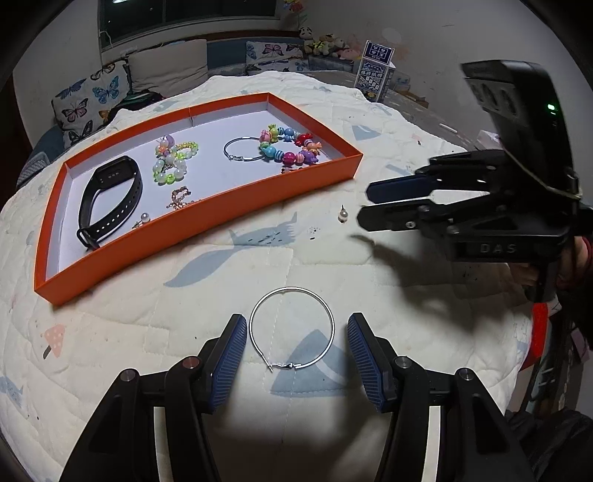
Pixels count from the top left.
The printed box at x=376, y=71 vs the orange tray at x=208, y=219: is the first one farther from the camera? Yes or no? yes
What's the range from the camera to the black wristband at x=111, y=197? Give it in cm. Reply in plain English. Roughly 16.2cm.
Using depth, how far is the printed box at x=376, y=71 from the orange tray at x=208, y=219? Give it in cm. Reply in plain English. I'd say 44.8cm.
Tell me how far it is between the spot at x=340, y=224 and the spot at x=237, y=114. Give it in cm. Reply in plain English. Roughly 22.6cm.
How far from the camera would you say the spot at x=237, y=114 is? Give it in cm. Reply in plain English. The depth is 26.3cm.
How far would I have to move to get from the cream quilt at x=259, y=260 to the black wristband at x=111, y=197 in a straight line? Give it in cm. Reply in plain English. About 16.8cm apart.
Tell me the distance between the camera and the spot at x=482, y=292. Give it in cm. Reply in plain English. It's roughly 15.4cm from the lens.
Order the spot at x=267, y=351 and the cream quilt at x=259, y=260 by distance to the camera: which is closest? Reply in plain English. It looks like the spot at x=267, y=351 is nearer.
